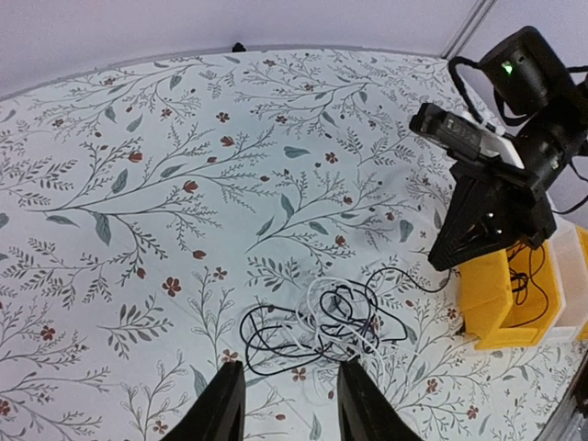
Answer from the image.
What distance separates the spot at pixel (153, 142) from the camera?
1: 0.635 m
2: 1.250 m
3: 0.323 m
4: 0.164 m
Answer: 3: 0.323 m
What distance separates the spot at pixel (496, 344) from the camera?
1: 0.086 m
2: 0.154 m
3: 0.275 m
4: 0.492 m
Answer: 3: 0.275 m
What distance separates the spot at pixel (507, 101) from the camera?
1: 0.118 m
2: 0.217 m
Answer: 2: 0.217 m
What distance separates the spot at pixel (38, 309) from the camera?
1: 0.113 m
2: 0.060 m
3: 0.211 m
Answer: 3: 0.211 m
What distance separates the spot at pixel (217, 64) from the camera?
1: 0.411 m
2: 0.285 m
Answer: 1: 0.411 m
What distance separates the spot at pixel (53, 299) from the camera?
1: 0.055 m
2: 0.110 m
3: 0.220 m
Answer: 3: 0.220 m
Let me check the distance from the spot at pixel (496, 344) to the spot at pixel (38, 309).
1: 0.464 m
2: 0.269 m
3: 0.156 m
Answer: 1: 0.464 m
